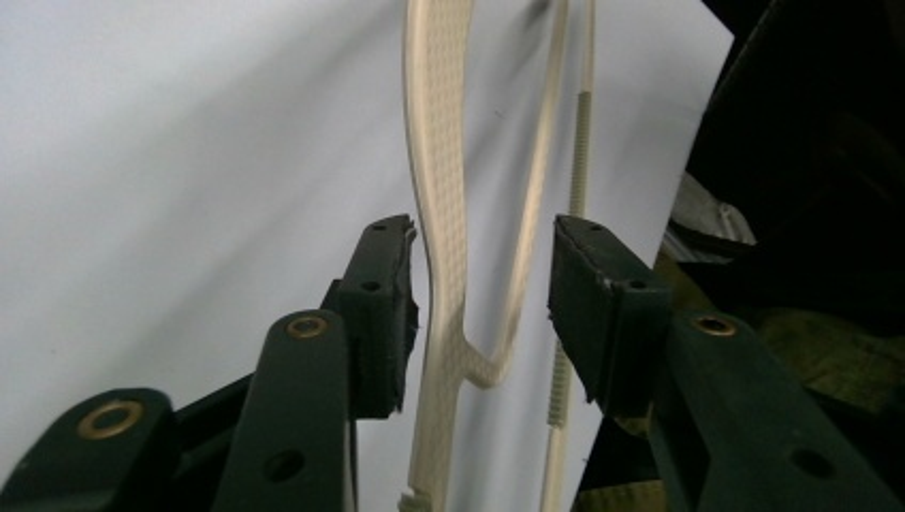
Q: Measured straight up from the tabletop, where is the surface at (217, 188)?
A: 0.0cm
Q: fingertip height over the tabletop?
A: 7.3cm
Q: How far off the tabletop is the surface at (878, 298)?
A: 4.1cm
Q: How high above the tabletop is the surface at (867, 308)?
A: 3.6cm
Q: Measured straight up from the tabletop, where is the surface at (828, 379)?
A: 2.4cm
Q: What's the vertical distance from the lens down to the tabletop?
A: 16.4cm
